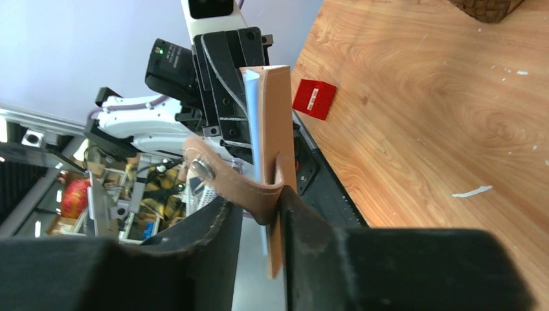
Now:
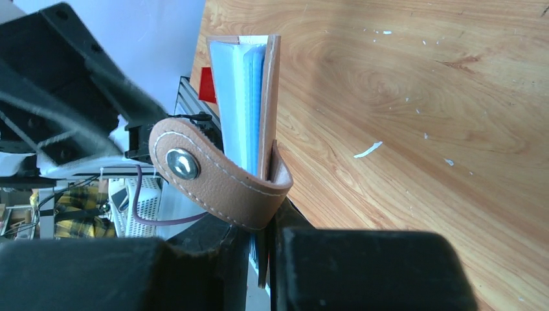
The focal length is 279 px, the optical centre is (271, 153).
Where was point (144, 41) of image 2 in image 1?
hidden
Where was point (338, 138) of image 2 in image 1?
[437, 172]
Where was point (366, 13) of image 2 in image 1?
[499, 50]
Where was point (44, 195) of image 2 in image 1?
[143, 165]
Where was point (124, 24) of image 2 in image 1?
hidden
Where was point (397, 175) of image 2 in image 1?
[505, 226]
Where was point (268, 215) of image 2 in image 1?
on the gripper
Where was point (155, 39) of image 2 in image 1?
hidden
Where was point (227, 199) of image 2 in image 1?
moved
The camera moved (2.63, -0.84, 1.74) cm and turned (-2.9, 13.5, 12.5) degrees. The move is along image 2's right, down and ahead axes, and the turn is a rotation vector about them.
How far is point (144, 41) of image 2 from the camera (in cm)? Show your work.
Same point in image 1: hidden, so can't triangulate
Depth ≈ 66.1 cm
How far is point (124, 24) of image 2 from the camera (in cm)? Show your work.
Same point in image 1: hidden, so can't triangulate
Depth ≈ 62.6 cm
